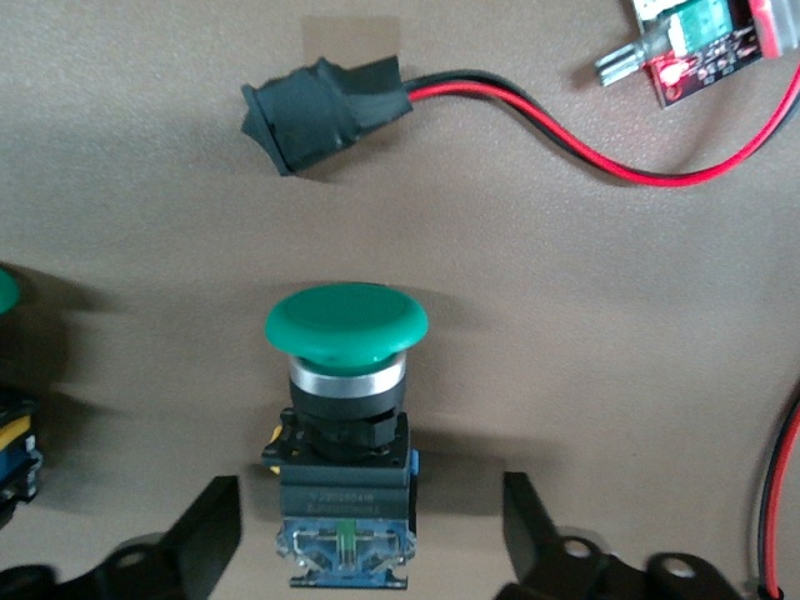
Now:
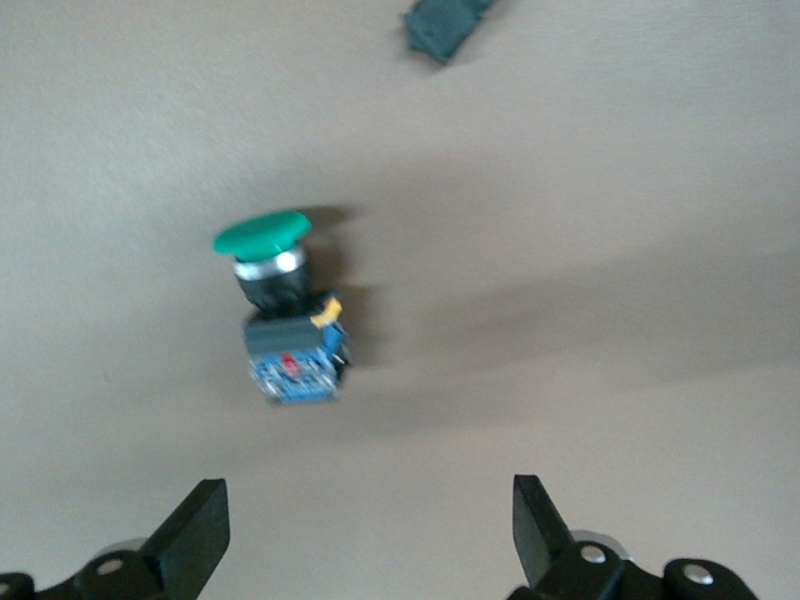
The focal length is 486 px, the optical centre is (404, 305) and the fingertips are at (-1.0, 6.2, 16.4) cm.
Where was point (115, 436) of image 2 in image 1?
out of view
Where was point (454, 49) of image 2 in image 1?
[302, 162]
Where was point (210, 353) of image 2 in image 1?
out of view
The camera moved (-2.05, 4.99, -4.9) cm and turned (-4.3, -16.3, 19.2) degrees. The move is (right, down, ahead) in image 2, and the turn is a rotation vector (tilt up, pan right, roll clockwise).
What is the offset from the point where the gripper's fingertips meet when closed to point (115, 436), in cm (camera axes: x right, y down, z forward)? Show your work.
Match in image 1: out of view, so can't triangulate
Estimated depth ~ 27.3 cm
Right of the camera ~ -16.4 cm
Down from the camera ~ 7.5 cm
From the fingertips = (right, down, depth) - fingertips = (-16.4, 7.5, 27.3) - (-1.0, 6.2, 16.4) = (-15.4, 1.3, 10.9) cm
Would closing now pinch that exact spot? no
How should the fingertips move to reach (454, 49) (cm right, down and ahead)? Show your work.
Match in image 1: (302, 162)
Lens distortion: small
With the camera's turn undone = (302, 162) rotated by (4.3, 16.3, -19.2) degrees = (392, 146)
Disparity in y = 146 - 49 = 97 px
Pixels from centre = 146 - 305 = -159 px
Depth = (focal length * move down - pixels from centre * move ahead) / disparity = (486 * 4.99 - (-159) * (-4.9)) / 97 = (2425.14 - 779.1) / 97 = 1646.04 / 97 = 17.0 cm
Right of the camera = (x - centre x) * depth / focal length = (454 - 404) * 17.0 / 486 = 1.7 cm
Down from the camera = (y - centre y) * depth / focal length = (49 - 305) * 17.0 / 486 = -9.0 cm
From the fingertips = (right, down, depth) - fingertips = (1.7, -9.0, 17.0) - (-1.0, 6.2, 16.4) = (2.7, -15.2, 0.6) cm
Would closing now pinch that exact spot? no
